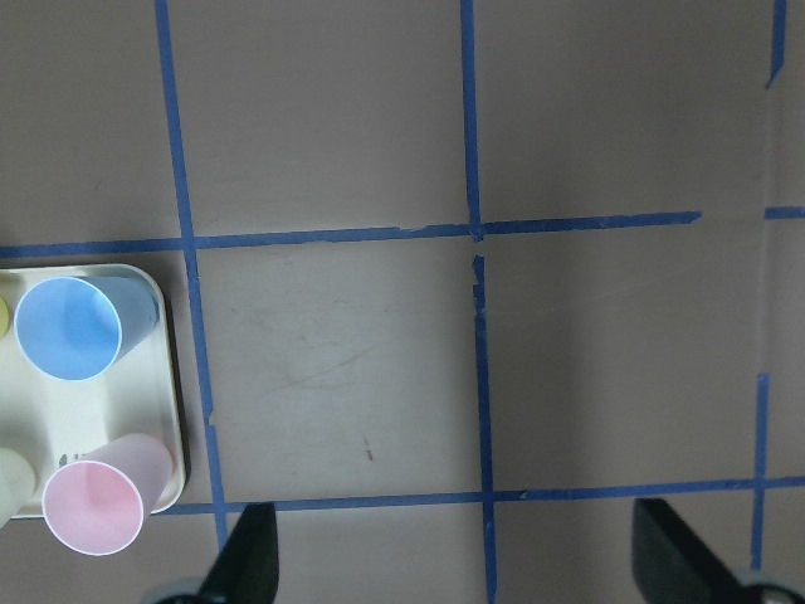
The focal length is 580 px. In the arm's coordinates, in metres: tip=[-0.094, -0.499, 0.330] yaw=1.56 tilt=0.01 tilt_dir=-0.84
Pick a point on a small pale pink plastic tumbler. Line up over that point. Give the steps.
Small pale pink plastic tumbler: at (98, 500)
Going straight down, the gripper lands at: (425, 325)
Offset right in the picture ~ -0.271 m
Offset up in the picture ~ -0.131 m
Picture right, in the arm's axes = (cos(yaw), sin(yaw)) = (cos(1.56), sin(1.56)) = (0.011, 1.000)
Picture up, in the arm's axes = (-sin(yaw), cos(yaw)) = (-1.000, 0.011)
Move = offset right * picture right + offset up * picture up = -0.271 * (0.011, 1.000) + (-0.131) * (-1.000, 0.011) = (0.128, -0.272) m
Target = tip + move = (-0.094, -0.499) + (0.128, -0.272) = (0.034, -0.771) m
Distance to move = sqrt(0.128**2 + (-0.272)**2) = 0.301 m
Already lined up (within 0.02 m)? 0.301 >= 0.02, so no
